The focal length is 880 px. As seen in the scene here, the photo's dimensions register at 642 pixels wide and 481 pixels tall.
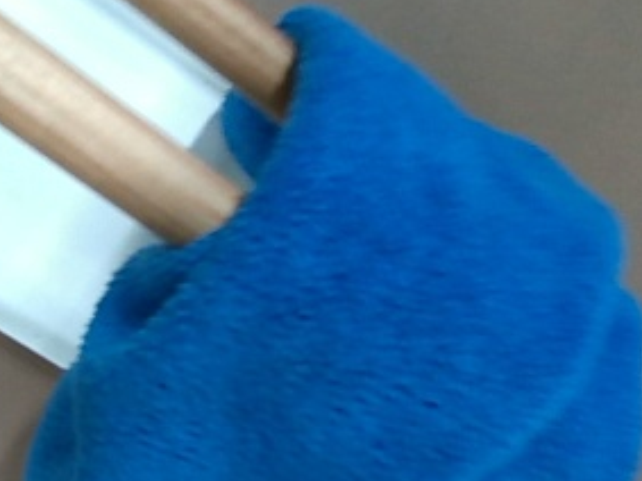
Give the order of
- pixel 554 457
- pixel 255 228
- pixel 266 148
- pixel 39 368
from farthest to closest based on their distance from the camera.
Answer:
pixel 39 368 → pixel 266 148 → pixel 554 457 → pixel 255 228

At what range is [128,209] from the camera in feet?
0.475

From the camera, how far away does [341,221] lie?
0.468ft

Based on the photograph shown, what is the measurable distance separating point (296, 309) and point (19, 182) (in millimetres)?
151

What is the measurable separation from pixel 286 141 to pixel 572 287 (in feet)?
0.194

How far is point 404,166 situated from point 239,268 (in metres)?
0.037

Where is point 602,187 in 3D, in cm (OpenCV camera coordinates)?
(10.5, -1.9, 34.7)

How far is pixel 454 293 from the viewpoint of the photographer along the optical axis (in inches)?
5.82

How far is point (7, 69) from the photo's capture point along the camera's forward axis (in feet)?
0.439

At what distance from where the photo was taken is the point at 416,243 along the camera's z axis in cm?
14.8

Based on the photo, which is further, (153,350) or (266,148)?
(266,148)

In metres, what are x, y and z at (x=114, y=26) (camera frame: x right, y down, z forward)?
(-0.064, -0.066, 0.272)

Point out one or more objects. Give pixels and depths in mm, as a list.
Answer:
- towel (382,366): 140 mm

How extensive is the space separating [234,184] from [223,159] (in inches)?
5.36

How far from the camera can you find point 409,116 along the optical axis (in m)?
0.164

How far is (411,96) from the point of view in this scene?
0.554 ft

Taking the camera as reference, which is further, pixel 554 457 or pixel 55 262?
pixel 55 262

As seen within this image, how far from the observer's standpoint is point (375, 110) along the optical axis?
15.9 cm
